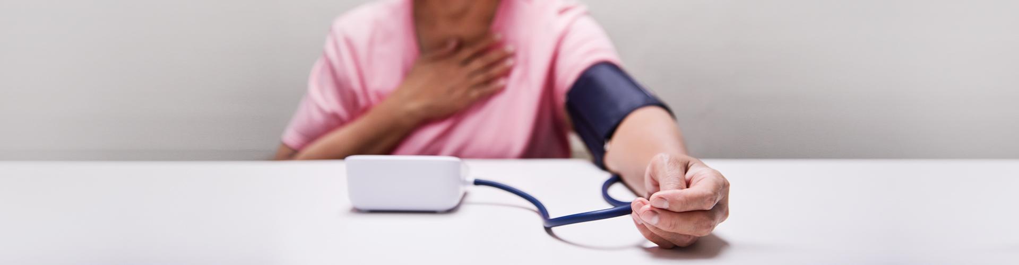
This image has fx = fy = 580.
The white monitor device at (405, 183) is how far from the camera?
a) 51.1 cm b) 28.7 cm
a)
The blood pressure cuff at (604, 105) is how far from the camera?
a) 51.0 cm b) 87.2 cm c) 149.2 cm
b)
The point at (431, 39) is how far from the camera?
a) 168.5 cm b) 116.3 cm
b)
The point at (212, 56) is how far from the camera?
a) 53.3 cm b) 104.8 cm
b)
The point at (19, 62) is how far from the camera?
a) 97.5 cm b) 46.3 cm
a)
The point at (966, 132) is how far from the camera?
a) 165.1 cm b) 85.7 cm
b)
